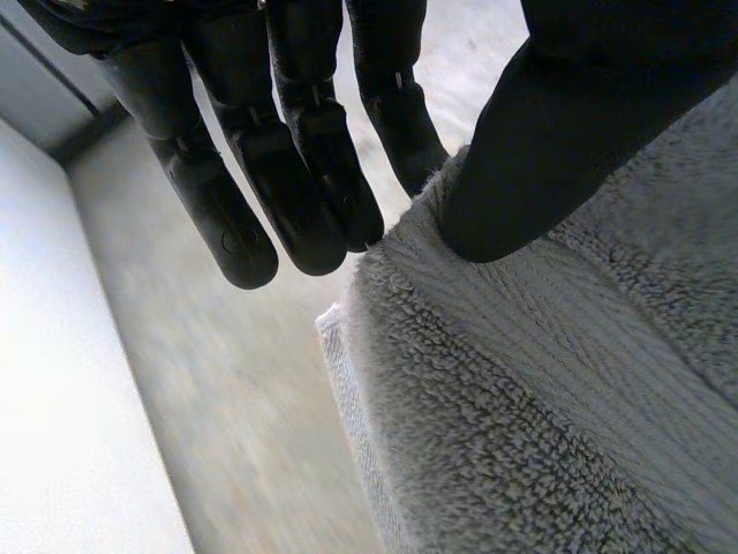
(1) What's the distance to the spot at 24,161 from the camera position? A rough figure will do. Write numbers in words.
Solution: nine hundred forty-nine millimetres
(2) Give an estimate of the distance between the spot at 110,381 and the spot at 39,241. A rough figure will do. Write numbers in words.
Solution: three hundred six millimetres
(3) The spot at 24,161 to the spot at 174,224, how far? A rough figure will do. Write numbers in words.
Solution: three hundred eighty-five millimetres
(4) Determine whether the spot at 39,241 is positioned at a distance of less than 2000 millimetres from the camera.
Solution: yep
(5) What is the distance between the spot at 226,451 and the spot at 271,420, measured point to point? A rough figure will do. Write numbers in words.
Solution: seventy-two millimetres
